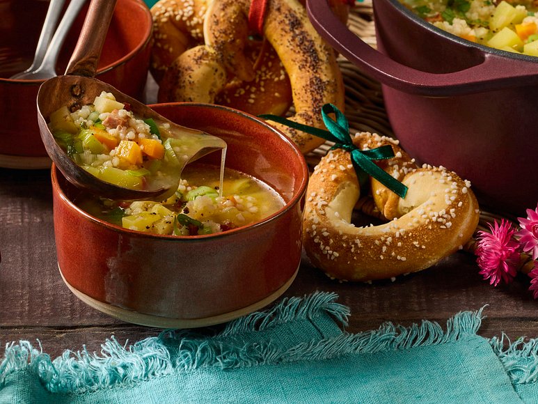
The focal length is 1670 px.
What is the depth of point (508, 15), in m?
0.980
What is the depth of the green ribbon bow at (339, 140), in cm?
93.0
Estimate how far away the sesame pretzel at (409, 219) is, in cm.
88.9
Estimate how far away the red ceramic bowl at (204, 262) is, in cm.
82.0
